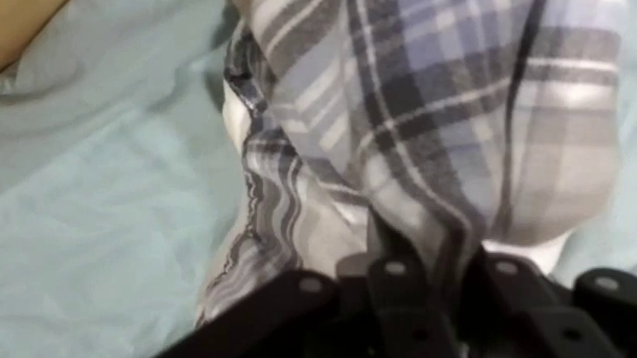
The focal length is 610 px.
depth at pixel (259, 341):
0.101 meters
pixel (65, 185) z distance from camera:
0.557 meters
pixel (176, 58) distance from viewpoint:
0.478 meters
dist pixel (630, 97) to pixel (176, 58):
0.333 meters
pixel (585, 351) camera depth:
0.094 meters
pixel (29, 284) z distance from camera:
0.616 meters
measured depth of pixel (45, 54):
0.498 meters
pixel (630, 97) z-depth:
0.417 meters
